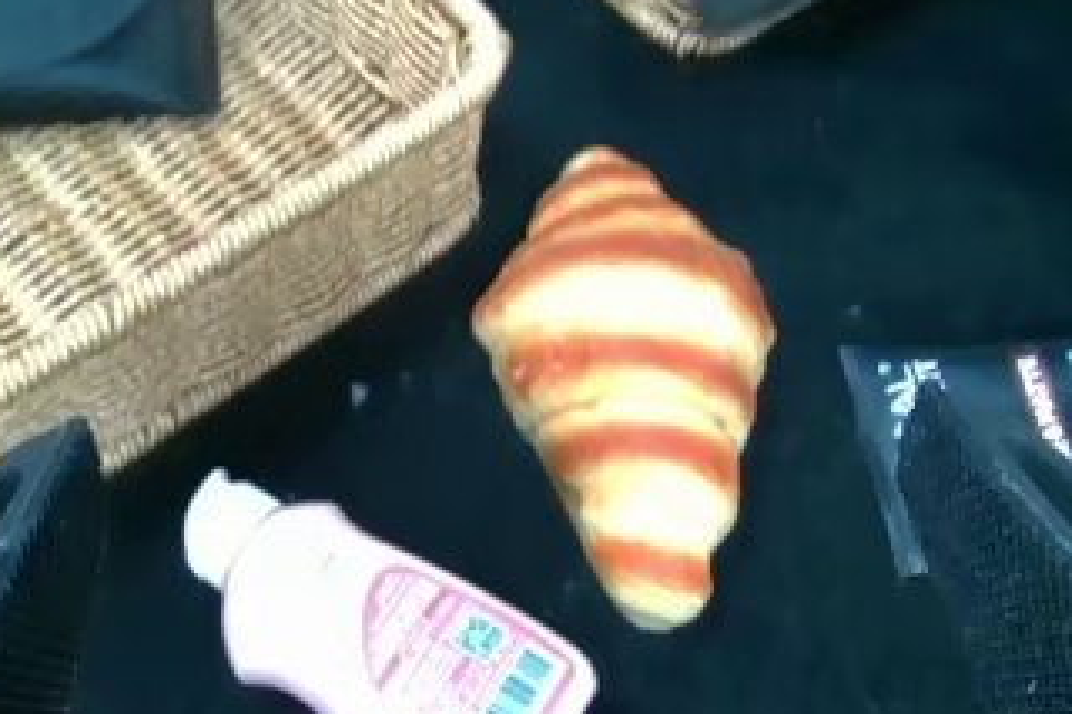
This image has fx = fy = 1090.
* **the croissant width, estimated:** 8 cm
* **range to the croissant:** 29 cm
